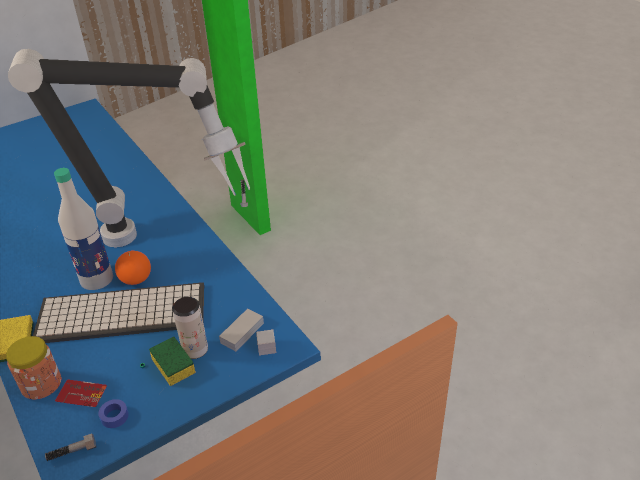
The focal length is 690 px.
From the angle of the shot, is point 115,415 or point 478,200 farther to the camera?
point 478,200

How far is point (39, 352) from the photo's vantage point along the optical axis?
1.305 metres

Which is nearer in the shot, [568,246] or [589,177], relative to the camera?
[568,246]

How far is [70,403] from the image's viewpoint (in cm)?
134.3

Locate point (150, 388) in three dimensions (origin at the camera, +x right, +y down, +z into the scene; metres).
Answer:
(-0.334, 0.293, 1.365)

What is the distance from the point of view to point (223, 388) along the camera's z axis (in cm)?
135.9

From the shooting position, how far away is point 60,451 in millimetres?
1242

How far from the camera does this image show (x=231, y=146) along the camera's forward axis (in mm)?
1637

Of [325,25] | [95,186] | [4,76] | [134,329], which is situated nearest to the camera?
[134,329]

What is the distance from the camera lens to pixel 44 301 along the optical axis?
1.542m

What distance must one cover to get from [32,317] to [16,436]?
1.030m

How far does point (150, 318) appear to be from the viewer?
1.489 metres

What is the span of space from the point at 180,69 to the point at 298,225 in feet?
5.360

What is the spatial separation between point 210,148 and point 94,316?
0.466 m

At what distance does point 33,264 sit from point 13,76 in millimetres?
478

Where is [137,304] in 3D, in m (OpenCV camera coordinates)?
(-0.401, 0.142, 1.521)

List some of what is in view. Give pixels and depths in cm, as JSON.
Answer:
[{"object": "sponge", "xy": [172, 361], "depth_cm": 137.3}, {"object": "block", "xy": [241, 329], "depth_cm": 144.7}]

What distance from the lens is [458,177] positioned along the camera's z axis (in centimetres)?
340.3
